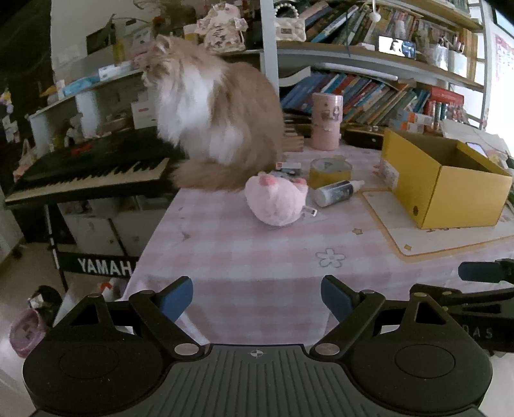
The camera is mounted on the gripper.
**Gust hitting the keyboard near (132, 162) on its centre-facing side: would it move right or left in the photo?**
left

**Along a one-metre shelf, which could you line up fewer of, end to end: the pink plush toy or the fluffy cat?**
the fluffy cat

**A case fits the fluffy cat snugly. Would there be room to spare if the pink plush toy were put in it instead?**
yes

